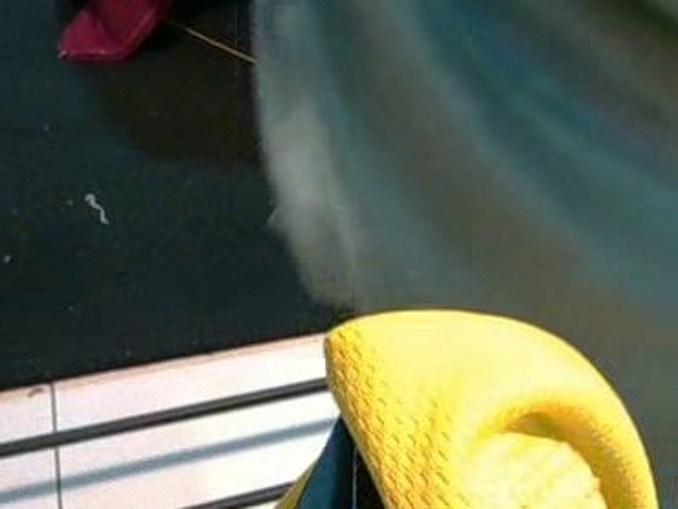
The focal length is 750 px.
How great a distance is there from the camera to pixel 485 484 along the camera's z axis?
68 mm

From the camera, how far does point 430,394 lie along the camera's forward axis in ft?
0.249

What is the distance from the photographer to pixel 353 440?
0.077 meters

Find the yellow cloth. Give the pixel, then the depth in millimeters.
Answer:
(482, 460), 70 millimeters

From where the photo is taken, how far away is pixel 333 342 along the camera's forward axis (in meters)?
0.089

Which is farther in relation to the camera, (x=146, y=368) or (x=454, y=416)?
(x=146, y=368)

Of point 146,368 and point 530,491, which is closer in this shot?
point 530,491

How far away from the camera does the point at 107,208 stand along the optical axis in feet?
3.533

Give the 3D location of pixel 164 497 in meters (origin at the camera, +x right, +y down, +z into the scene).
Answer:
(-0.194, 0.270, 0.840)

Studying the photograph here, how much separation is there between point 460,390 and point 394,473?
0.011 meters

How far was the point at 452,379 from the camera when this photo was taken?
7.8cm

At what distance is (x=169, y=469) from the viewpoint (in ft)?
2.819

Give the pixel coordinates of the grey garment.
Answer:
(594, 76)

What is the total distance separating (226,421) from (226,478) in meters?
0.070

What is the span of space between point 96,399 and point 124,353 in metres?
0.065

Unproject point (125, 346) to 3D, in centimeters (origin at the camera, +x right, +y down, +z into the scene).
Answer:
(-26.5, 11.5, 94.0)

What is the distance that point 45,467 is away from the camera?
0.840m
